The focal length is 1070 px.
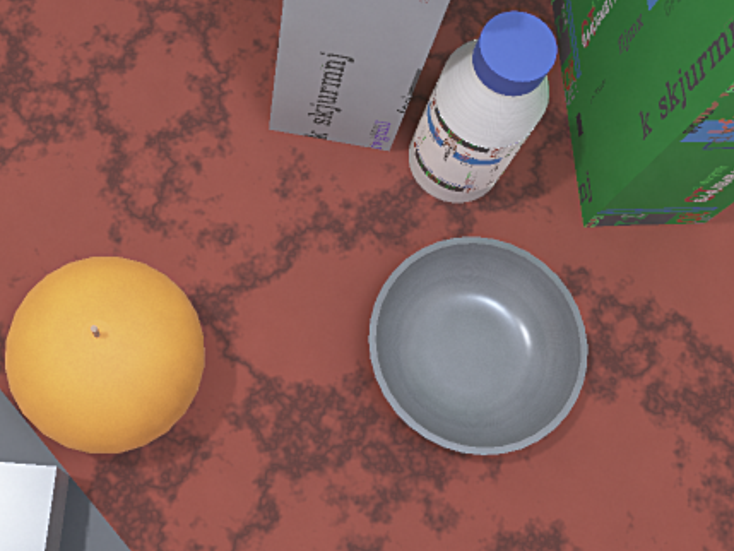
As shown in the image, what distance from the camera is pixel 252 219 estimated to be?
499 mm

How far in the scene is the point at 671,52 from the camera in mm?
416

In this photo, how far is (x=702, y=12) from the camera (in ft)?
1.277

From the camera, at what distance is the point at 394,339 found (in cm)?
48.3

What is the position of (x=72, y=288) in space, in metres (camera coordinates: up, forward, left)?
(-0.005, 0.409, 0.114)

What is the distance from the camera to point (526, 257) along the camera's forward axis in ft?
1.591

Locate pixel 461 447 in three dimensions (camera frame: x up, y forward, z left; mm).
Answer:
(-73, 458, -40)

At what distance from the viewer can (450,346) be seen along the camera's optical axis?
0.491 metres

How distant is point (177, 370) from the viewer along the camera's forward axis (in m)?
0.414

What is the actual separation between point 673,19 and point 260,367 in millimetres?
226

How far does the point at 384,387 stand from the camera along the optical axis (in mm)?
460

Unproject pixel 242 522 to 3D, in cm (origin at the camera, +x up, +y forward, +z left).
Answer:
(-10.7, 46.1, 5.4)

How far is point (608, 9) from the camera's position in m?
0.476
